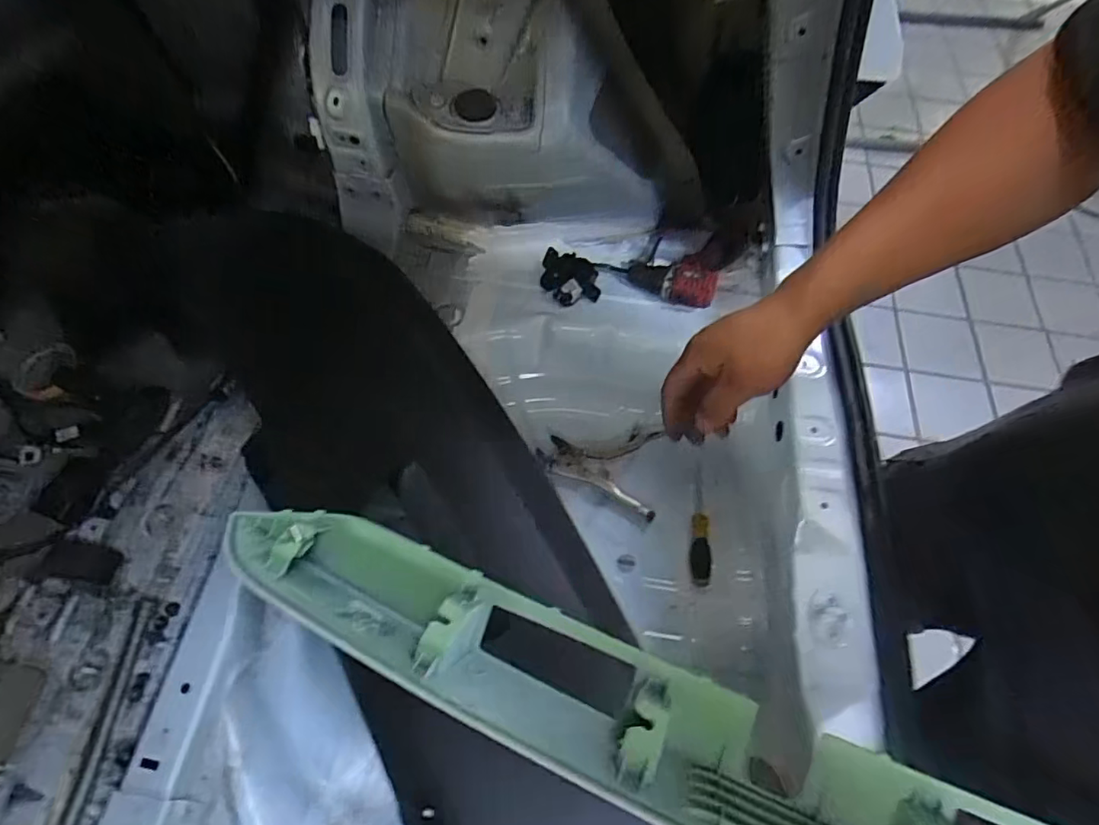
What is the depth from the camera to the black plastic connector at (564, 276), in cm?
94.4
